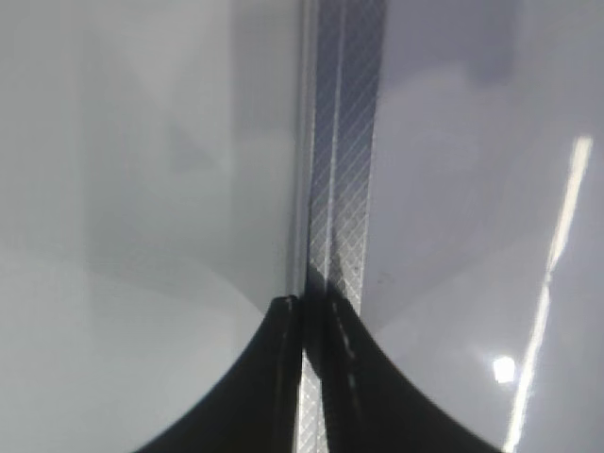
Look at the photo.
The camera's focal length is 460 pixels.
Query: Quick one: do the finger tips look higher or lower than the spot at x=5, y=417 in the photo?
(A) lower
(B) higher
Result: (B) higher
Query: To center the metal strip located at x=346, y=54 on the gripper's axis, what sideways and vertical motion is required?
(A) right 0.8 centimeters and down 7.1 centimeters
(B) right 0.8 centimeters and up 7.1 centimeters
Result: (B) right 0.8 centimeters and up 7.1 centimeters
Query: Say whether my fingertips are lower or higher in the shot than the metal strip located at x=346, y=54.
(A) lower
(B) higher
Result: (A) lower
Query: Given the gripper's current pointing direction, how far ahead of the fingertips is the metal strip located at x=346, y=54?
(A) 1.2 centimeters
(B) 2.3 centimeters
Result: (B) 2.3 centimeters
